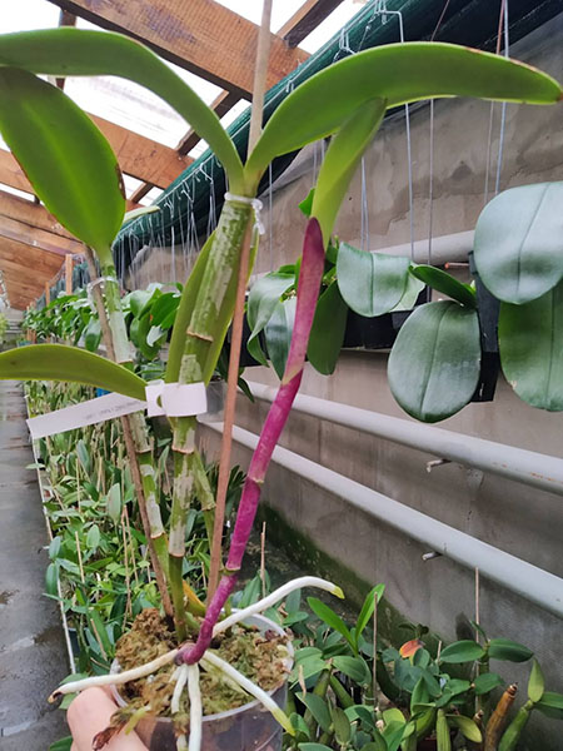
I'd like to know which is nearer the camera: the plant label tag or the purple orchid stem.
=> the purple orchid stem
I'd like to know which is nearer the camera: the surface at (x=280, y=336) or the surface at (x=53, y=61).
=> the surface at (x=53, y=61)
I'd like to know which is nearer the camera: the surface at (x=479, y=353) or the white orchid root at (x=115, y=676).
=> the white orchid root at (x=115, y=676)
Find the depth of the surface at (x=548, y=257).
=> 43.6 centimetres
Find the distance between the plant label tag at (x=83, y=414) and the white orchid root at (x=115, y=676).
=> 16.9 centimetres
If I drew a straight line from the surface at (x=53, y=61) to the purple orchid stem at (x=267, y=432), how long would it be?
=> 22.7 centimetres
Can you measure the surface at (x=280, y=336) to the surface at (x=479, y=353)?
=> 21.7 centimetres
